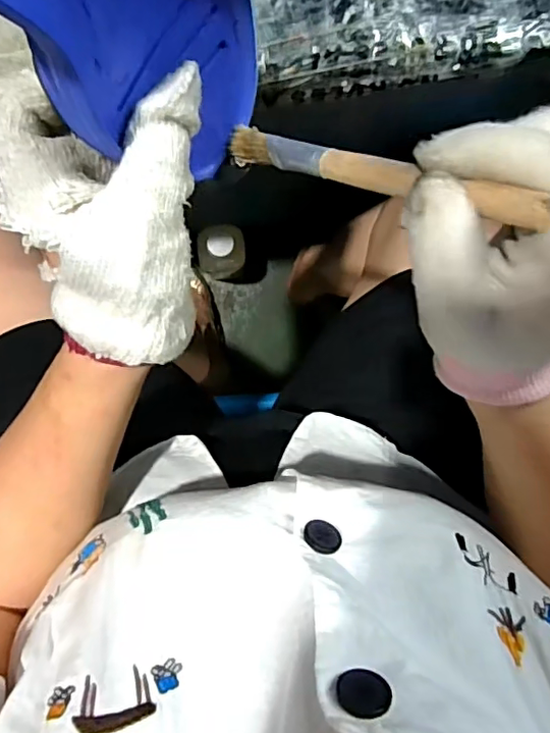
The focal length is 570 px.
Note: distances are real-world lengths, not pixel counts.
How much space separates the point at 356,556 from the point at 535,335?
12.1 centimetres

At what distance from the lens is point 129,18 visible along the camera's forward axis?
0.185m

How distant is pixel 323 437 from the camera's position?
384 mm

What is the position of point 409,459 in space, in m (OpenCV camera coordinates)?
(0.092, 0.062, 0.401)

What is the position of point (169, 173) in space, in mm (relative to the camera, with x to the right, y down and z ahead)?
(-41, -75, 214)

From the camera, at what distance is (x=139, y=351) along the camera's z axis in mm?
247

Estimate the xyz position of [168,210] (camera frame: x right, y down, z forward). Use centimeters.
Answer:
(-4.3, -6.3, 22.0)

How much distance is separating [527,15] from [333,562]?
324mm

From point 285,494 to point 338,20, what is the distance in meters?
0.266

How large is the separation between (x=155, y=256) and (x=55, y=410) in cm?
9.7

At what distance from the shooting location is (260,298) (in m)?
1.005

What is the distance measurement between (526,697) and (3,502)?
9.54 inches

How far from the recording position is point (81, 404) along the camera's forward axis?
270mm

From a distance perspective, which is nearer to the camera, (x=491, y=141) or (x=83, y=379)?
(x=491, y=141)

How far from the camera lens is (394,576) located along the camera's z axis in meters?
0.246

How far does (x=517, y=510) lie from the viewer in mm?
306

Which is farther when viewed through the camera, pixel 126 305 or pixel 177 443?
pixel 177 443

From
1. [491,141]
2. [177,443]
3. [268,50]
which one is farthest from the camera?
[177,443]

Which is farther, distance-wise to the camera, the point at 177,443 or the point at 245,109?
the point at 177,443

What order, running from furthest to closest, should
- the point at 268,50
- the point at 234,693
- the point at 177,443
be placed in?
1. the point at 177,443
2. the point at 268,50
3. the point at 234,693

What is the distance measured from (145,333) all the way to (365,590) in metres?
0.140

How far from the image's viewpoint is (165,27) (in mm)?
200

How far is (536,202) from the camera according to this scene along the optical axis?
0.157 metres
